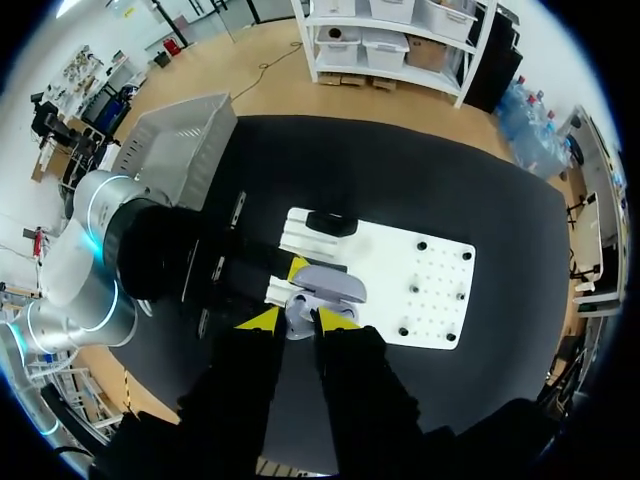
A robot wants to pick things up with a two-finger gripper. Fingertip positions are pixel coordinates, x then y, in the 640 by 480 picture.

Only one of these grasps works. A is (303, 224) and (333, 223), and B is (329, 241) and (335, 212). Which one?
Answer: B

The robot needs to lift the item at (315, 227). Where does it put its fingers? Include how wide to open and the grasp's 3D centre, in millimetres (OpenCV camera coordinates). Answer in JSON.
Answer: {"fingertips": [[327, 243], [336, 210]], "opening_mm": 48, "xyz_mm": [34, -8, 287]}

